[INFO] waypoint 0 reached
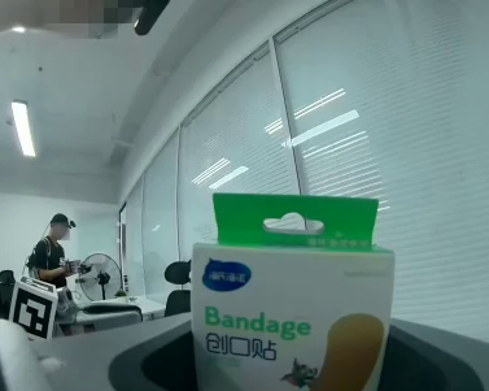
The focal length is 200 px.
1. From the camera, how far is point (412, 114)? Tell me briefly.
It's 1.5 ft away.
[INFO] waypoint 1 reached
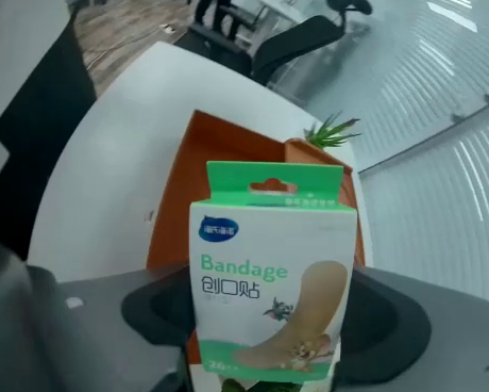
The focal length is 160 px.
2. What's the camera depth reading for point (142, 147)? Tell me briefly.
Close to 0.6 ft.
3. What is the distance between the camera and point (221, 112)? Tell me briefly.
I'd say 0.9 ft.
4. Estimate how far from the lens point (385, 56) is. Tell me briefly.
Its depth is about 1.1 ft.
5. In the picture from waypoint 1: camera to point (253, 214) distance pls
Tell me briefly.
I'd say 0.2 ft.
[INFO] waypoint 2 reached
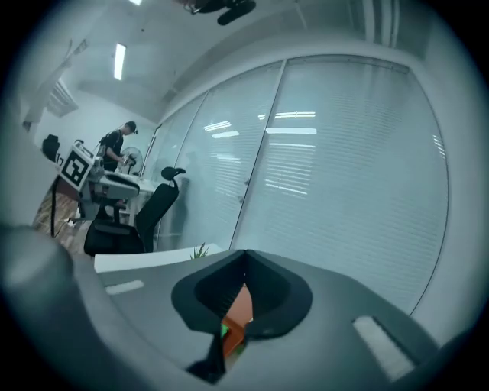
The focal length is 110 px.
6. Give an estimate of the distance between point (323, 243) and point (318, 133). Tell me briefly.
Approximately 1.7 ft.
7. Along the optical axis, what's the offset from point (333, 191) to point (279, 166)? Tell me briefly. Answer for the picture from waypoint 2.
Point (279, 166) is 0.5 ft farther back.
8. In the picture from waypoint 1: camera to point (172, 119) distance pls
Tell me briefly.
Around 0.7 ft.
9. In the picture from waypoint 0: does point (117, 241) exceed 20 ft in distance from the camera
no
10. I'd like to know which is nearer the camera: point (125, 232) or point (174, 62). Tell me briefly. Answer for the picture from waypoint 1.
Point (125, 232), by the look of it.
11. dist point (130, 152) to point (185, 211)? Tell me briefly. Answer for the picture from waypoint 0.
The distance is about 8.3 ft.
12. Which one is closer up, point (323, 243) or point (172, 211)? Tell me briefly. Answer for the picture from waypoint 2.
The nearer one is point (323, 243).
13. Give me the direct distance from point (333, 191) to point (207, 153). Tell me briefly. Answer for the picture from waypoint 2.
Roughly 3.0 ft in a straight line.
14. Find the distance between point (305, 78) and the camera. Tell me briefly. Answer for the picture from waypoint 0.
Roughly 2.6 ft from the viewpoint.
